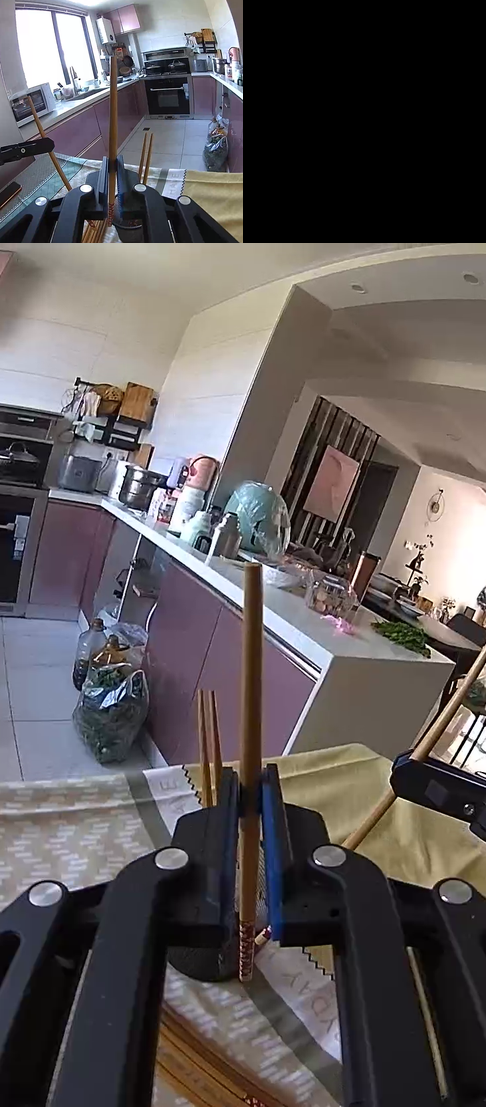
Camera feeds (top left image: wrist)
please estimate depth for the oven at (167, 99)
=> 240 cm
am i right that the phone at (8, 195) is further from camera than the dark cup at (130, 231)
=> Yes
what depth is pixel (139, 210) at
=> 7 cm
